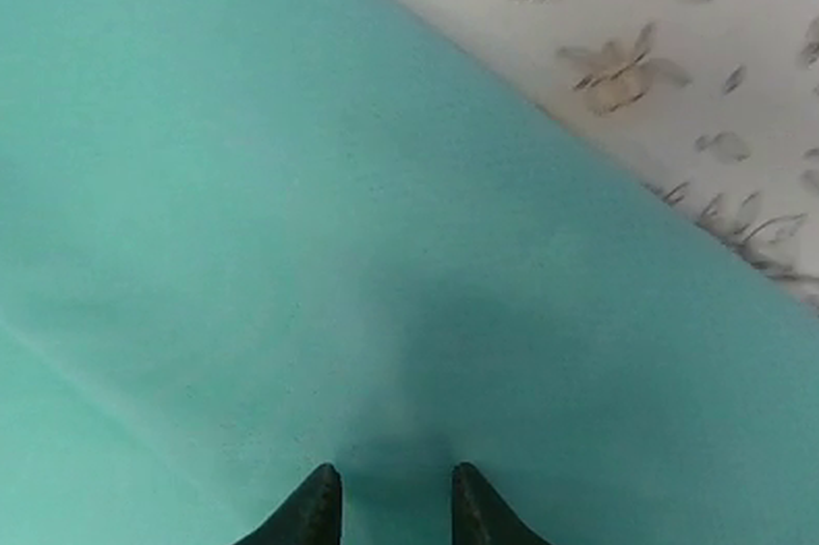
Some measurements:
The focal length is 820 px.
distance camera the cloth at pixel (137, 222)
Tell me briefly.
It's about 15.3 cm away.
How far must the arm move sideways so the gripper is aligned with the cloth at pixel (137, 222)? Tell me briefly.
Around 4.9 cm to the left.
